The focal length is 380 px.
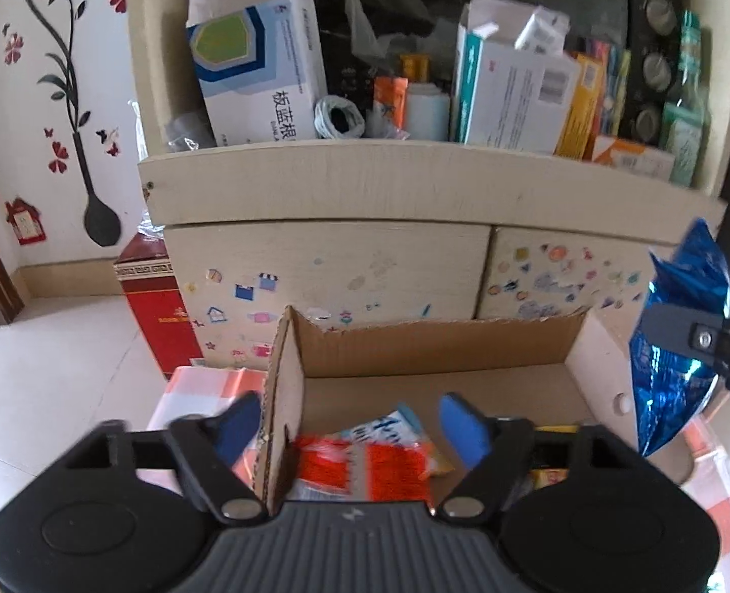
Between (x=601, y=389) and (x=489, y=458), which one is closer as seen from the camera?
(x=489, y=458)

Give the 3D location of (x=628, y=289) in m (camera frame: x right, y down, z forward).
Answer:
(0.256, -0.009, 0.303)

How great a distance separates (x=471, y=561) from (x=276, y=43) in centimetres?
28.4

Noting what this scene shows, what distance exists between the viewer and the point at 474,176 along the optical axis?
0.250 meters

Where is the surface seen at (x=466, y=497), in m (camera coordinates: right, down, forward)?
(0.019, 0.037, 0.061)

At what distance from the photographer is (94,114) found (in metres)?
0.611

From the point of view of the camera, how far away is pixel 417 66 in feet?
0.801

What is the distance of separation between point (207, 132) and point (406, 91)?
0.521ft

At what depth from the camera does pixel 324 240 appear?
0.281 metres

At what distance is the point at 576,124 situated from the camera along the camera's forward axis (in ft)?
0.811

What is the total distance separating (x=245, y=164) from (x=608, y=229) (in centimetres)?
29.3

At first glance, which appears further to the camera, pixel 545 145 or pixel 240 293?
pixel 240 293

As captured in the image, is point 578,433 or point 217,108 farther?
point 217,108

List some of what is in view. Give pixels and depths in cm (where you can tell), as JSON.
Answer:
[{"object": "yellow packet", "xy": [552, 475]}, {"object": "cream cabinet", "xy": [357, 268], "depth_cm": 29.6}, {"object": "open cardboard box", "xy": [438, 346], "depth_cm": 32.9}, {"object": "red box", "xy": [155, 313], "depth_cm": 54.7}]

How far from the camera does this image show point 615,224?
26.5cm

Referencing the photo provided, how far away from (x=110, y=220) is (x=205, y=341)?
2.258 feet

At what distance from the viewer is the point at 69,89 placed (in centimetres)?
56.0

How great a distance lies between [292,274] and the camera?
0.300 metres
